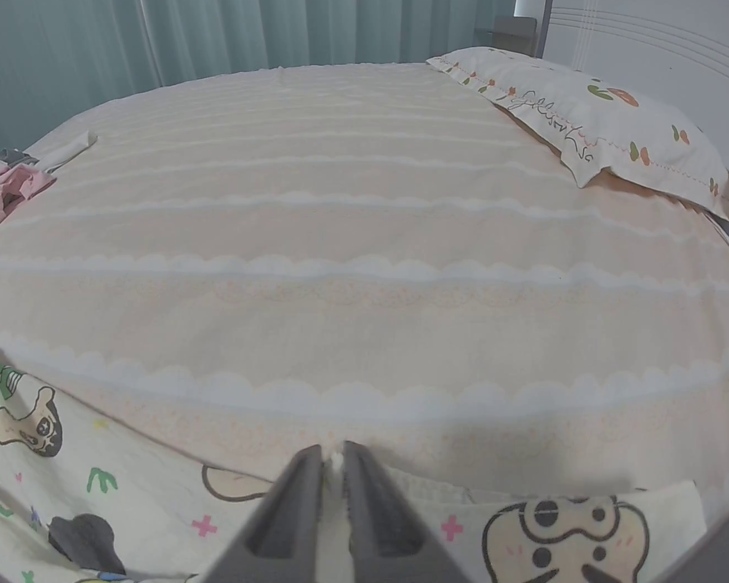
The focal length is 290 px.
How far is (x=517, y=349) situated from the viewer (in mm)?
135

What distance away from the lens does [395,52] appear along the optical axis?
41.98 inches

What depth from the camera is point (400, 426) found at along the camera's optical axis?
0.11m

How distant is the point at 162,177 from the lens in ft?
0.81

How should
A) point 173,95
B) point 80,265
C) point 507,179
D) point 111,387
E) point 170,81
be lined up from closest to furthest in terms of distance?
point 111,387 → point 80,265 → point 507,179 → point 173,95 → point 170,81

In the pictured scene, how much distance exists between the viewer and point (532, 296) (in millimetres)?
158

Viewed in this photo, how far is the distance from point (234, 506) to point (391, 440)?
0.06m

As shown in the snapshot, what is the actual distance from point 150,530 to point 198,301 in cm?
11.3

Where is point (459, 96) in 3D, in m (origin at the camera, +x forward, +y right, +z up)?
(0.480, 0.188, 0.367)

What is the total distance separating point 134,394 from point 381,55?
1.48 m

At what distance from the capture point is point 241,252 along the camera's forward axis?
0.561 feet

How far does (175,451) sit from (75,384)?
0.08 metres

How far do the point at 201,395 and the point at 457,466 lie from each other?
11.1 centimetres

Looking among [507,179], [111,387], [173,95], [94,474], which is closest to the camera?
[94,474]

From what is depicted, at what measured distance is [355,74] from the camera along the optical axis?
659mm

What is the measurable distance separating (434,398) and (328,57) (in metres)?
1.44

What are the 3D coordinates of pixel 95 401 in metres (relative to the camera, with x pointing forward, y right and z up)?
(0.099, -0.132, -0.055)

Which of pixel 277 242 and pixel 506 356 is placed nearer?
pixel 506 356

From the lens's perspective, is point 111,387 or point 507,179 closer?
point 111,387

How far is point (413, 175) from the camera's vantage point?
0.24 meters

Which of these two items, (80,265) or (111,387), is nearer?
(111,387)

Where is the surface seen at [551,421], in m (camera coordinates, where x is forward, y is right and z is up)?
(0.111, 0.085, -0.056)

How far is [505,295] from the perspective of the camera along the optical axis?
0.16 m
